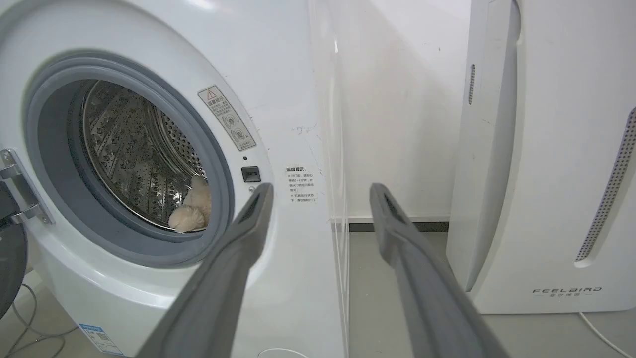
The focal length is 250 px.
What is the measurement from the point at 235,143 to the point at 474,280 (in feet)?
2.025

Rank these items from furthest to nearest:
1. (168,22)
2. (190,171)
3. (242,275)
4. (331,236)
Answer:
(190,171), (331,236), (168,22), (242,275)

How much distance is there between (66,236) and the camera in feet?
1.397

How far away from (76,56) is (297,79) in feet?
0.926

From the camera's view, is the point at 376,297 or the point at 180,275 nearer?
the point at 180,275

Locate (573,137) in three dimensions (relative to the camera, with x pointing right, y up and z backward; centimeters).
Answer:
(40.5, 6.0, -36.8)

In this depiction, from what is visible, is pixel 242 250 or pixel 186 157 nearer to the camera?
pixel 242 250

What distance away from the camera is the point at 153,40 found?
0.260 m

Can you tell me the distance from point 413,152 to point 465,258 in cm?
34.0

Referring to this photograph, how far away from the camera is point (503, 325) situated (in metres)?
0.554

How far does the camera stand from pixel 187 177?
761 mm

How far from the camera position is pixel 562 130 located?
36.8 cm

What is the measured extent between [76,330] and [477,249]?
43.35 inches

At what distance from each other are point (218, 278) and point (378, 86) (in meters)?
0.740

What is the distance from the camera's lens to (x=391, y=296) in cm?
66.3

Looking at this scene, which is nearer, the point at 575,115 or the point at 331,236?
the point at 331,236

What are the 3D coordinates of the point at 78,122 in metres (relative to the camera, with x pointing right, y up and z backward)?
(-0.418, 0.094, -0.412)

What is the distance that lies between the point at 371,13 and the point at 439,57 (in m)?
0.219

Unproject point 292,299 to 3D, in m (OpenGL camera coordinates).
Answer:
(-0.038, -0.191, -0.377)

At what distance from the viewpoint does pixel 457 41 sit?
0.641m

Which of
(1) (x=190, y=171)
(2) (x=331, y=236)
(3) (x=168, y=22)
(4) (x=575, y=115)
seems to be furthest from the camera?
(1) (x=190, y=171)

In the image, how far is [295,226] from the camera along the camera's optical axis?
316 millimetres

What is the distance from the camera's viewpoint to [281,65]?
239mm
